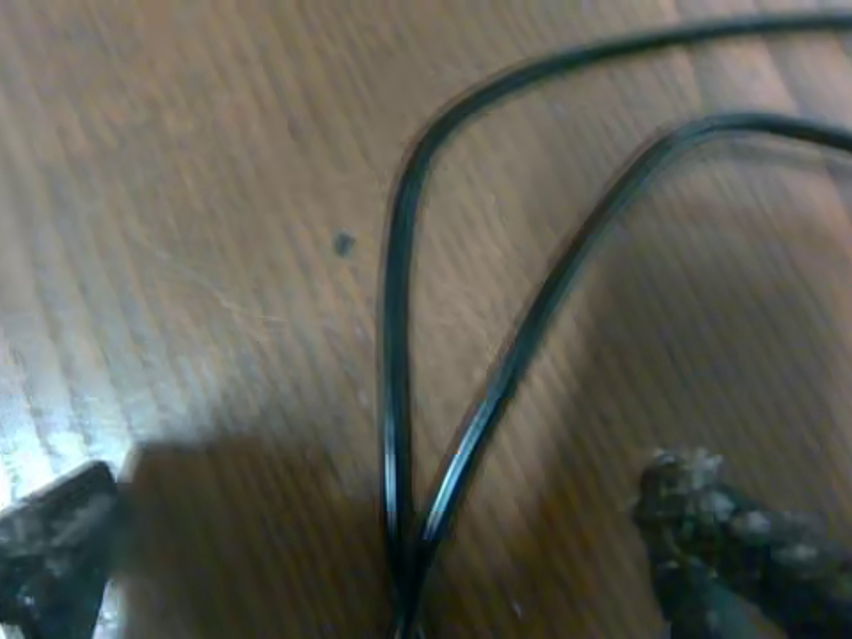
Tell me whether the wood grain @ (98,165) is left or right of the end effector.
Left

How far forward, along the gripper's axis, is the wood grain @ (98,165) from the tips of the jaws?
Roughly 40 millimeters

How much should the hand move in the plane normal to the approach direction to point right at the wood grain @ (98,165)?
Left by 52 millimeters, up by 52 millimeters

